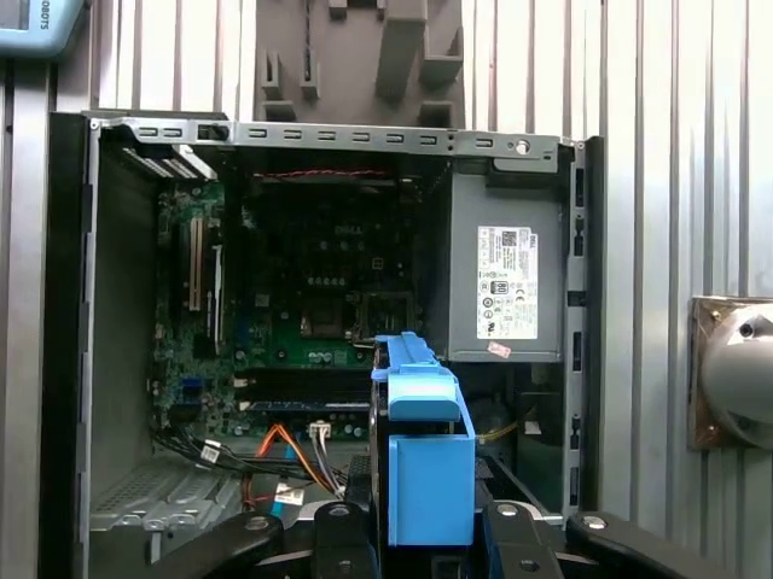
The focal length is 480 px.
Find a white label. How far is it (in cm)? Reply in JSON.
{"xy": [509, 250], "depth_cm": 33.1}
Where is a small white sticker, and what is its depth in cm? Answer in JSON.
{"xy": [288, 495], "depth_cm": 41.2}
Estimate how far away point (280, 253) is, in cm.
46.0
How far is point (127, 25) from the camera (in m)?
0.473
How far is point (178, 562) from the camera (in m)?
0.090
